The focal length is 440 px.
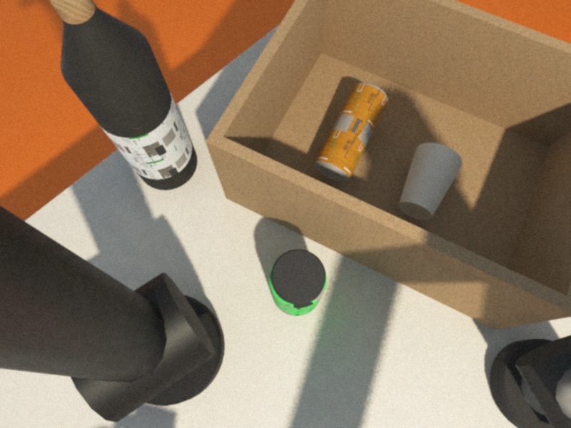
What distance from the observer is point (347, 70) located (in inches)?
27.42

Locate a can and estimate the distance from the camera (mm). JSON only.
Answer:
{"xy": [351, 132], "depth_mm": 586}

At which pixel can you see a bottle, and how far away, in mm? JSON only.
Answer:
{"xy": [125, 93], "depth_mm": 418}

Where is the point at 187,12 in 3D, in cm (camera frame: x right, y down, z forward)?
(-34.3, -70.5, 154.3)

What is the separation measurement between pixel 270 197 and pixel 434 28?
302 mm

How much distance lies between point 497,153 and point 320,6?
331 millimetres

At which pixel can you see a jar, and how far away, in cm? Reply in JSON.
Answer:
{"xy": [297, 282], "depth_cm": 47.9}

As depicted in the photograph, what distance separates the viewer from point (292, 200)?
0.502 meters

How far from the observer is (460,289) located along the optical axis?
497 mm

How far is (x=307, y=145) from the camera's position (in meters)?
0.653

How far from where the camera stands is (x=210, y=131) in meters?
0.665

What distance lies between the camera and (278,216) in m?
0.586

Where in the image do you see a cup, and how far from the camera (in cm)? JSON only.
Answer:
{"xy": [429, 180], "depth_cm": 57.1}

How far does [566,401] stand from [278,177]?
350 mm

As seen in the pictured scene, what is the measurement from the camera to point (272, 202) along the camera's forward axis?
54.7 cm

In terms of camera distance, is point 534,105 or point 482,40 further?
point 534,105

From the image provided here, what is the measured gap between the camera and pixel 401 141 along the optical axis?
655 millimetres

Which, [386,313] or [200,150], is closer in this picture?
[386,313]

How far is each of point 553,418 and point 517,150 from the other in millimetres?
368

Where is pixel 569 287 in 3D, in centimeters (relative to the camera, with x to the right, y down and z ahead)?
(26.9, 6.9, 41.9)

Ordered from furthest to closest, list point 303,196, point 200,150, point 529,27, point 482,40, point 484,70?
1. point 529,27
2. point 200,150
3. point 484,70
4. point 482,40
5. point 303,196
